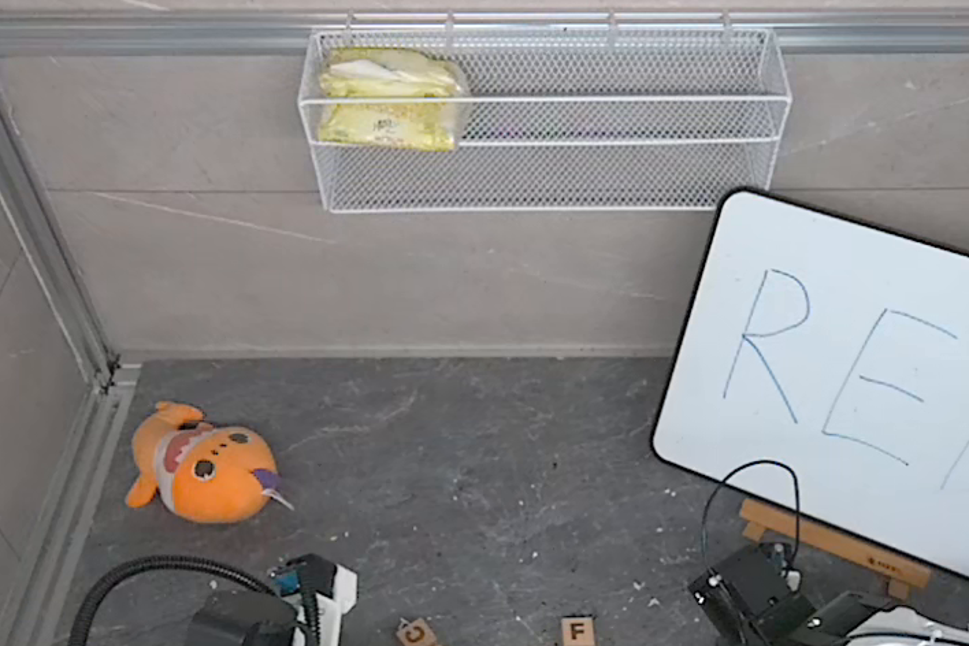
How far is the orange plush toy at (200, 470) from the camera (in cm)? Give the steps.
Actual size ~ 10.7 cm
Opposite edges: (188, 519), (213, 420)
Apparent size = sqrt((213 - 188)**2 + (519 - 420)**2) = 102 px
Focal length ~ 1000 px
Depth = focal length * actual size / apparent size = 1000 * 10.7 / 102 = 104.9 cm
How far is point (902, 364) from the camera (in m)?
0.930
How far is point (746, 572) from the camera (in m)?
0.749
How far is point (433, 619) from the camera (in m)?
1.003
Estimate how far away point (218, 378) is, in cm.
122.2
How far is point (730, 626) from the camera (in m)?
0.761
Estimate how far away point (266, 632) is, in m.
0.601
